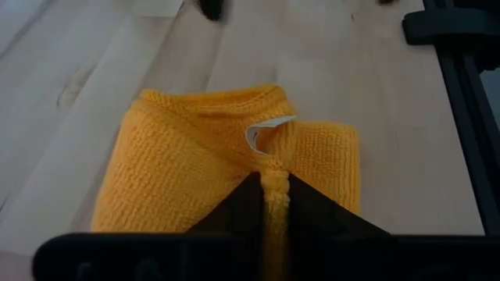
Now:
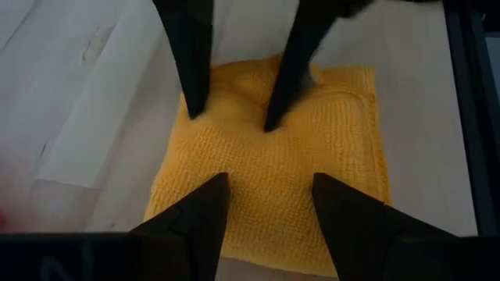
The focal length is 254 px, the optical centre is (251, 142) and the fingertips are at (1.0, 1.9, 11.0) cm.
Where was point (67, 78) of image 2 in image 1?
[38, 122]
